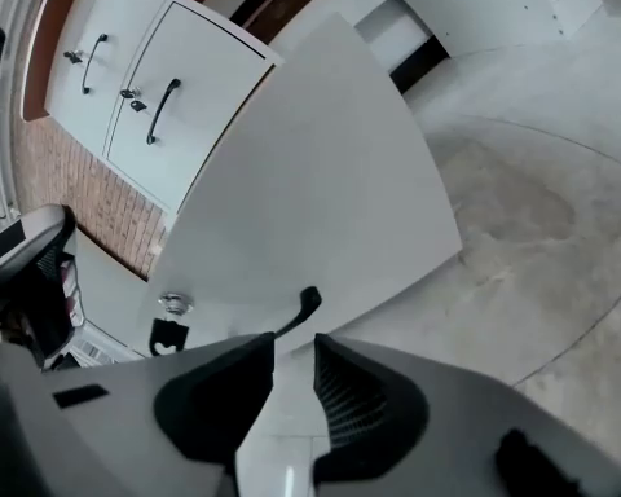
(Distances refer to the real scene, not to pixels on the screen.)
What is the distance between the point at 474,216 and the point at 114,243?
6.268ft

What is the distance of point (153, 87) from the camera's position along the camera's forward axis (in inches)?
7.18

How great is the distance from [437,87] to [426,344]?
2.157ft

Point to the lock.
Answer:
(175, 302)

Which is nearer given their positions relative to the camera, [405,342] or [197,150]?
[405,342]

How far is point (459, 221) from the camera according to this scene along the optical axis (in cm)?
19.7

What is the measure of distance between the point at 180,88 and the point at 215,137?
0.09 metres

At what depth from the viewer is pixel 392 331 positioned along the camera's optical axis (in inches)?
7.50

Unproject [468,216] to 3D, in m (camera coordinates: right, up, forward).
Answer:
(0.180, 0.034, 0.190)

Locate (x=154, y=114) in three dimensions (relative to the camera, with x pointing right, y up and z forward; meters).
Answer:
(-0.236, 0.205, 0.208)

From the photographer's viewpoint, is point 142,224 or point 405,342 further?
point 142,224

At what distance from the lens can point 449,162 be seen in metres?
0.26

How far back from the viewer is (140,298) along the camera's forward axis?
1143 mm

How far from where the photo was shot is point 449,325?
152mm

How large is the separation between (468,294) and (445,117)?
38.1 centimetres

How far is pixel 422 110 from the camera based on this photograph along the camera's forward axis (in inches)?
16.09

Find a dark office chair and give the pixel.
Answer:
[26, 271]

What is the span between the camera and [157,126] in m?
0.22
